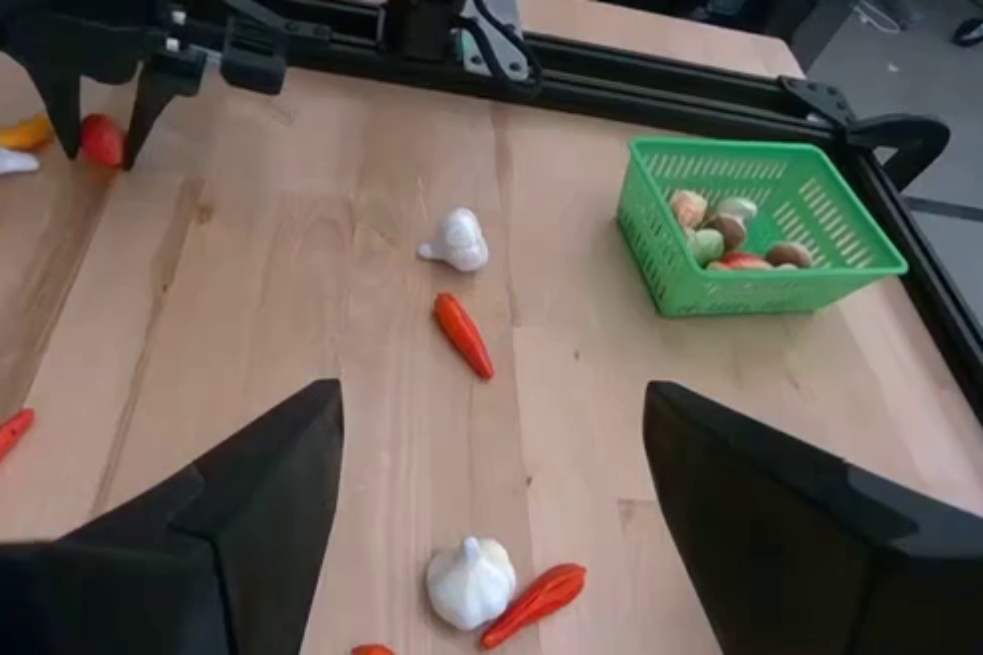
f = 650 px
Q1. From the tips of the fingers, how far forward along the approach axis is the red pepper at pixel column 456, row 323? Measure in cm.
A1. Close to 22.8 cm.

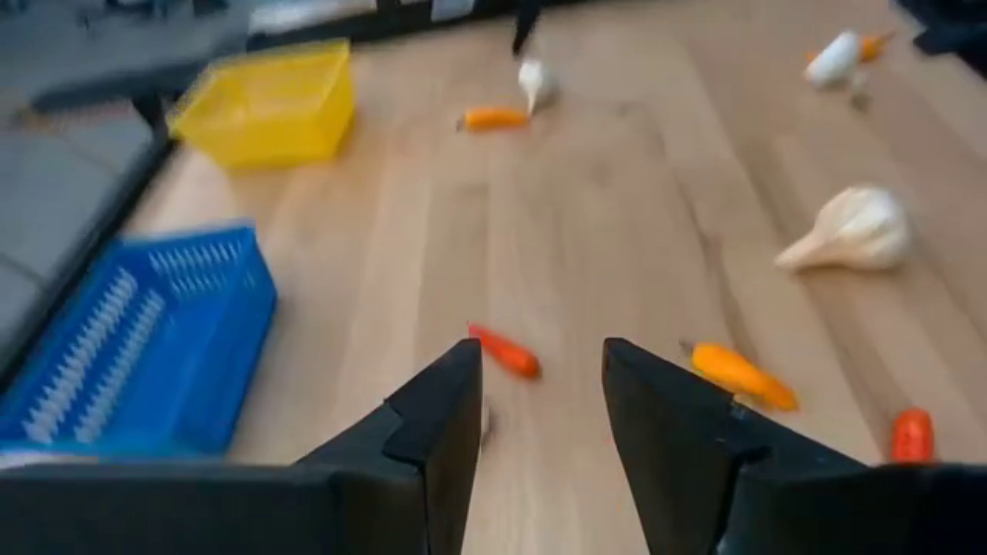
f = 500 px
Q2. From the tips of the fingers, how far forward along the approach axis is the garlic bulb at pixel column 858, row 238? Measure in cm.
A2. Close to 16.2 cm.

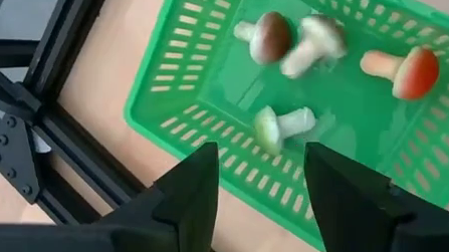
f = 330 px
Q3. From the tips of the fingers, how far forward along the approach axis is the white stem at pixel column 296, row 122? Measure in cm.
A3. Close to 7.5 cm.

